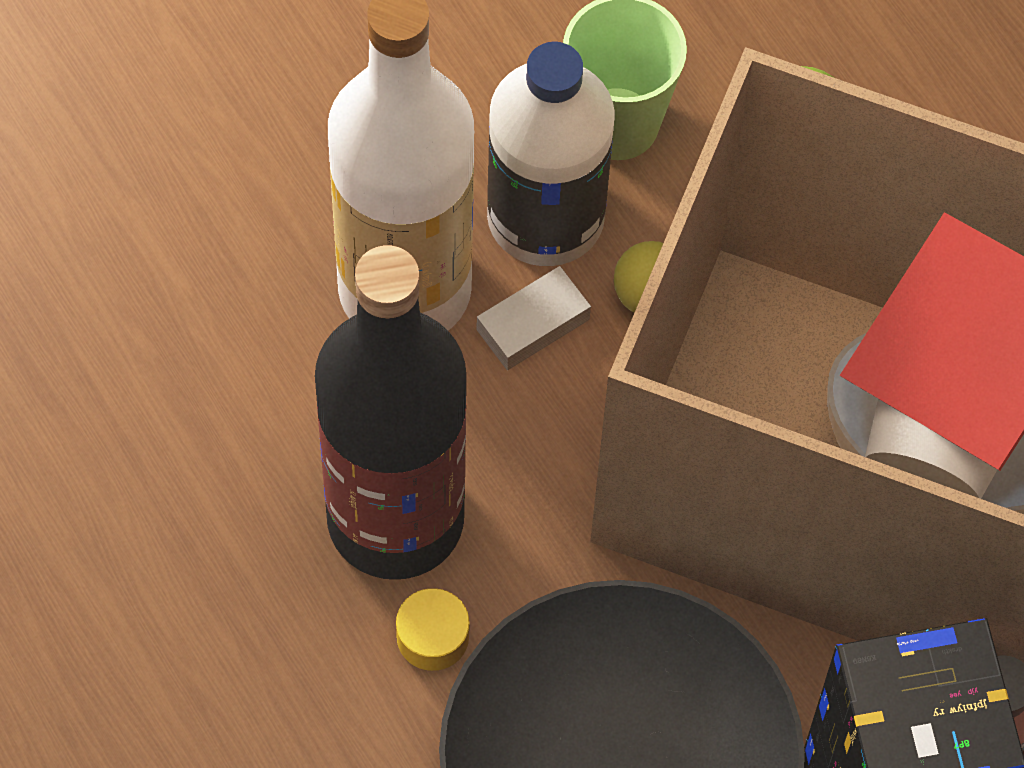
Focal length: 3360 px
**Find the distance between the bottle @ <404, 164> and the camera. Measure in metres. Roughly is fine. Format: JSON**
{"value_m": 1.7}

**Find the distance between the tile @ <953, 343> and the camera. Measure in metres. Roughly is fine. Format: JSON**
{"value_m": 1.7}

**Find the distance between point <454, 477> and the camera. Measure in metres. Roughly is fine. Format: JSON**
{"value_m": 1.8}

